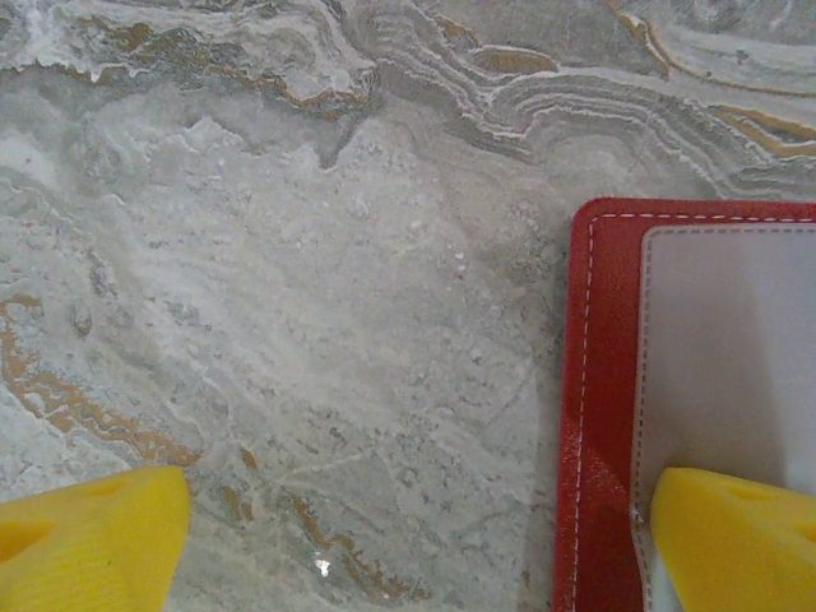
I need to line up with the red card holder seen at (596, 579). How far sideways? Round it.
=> right 0.03 m
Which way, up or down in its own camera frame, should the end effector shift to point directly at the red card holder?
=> down
